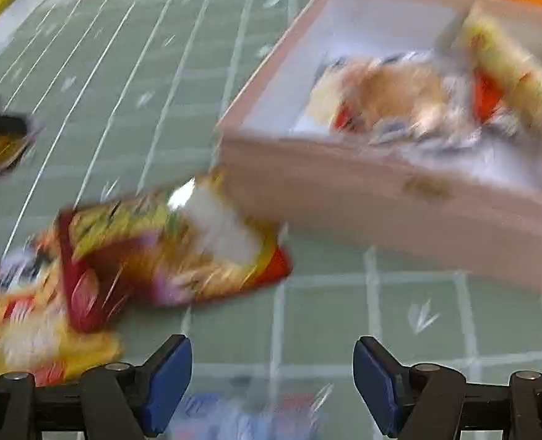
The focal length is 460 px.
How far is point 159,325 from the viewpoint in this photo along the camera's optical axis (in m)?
0.22

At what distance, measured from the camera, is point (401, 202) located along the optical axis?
198 mm

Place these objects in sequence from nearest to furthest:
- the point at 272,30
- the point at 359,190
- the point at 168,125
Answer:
the point at 359,190
the point at 168,125
the point at 272,30

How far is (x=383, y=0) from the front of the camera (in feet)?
1.01

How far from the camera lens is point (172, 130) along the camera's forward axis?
0.31 metres

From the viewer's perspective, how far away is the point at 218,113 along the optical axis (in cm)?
31.8

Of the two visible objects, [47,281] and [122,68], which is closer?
[47,281]

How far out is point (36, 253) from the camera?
240mm

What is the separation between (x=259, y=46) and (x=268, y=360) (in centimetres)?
26.8

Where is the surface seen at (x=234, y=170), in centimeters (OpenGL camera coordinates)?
(-1.9, 2.6, -23.7)

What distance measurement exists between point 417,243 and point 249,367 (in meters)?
0.10

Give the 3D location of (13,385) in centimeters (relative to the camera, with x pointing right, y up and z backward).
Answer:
(-5.0, -3.1, -7.5)

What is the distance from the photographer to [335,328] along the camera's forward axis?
0.20 metres

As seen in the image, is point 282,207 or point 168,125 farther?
point 168,125

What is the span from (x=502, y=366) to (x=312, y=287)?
3.86 inches

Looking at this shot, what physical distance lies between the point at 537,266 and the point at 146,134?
0.26m

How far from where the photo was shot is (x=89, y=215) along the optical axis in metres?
0.25

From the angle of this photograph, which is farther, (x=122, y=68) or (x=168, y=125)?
(x=122, y=68)

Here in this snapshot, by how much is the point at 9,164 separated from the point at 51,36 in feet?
0.77

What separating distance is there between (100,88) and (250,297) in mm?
254

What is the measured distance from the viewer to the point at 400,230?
0.21 m

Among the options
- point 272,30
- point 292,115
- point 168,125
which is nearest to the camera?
point 292,115

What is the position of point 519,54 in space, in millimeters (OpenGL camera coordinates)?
(156, 106, -248)
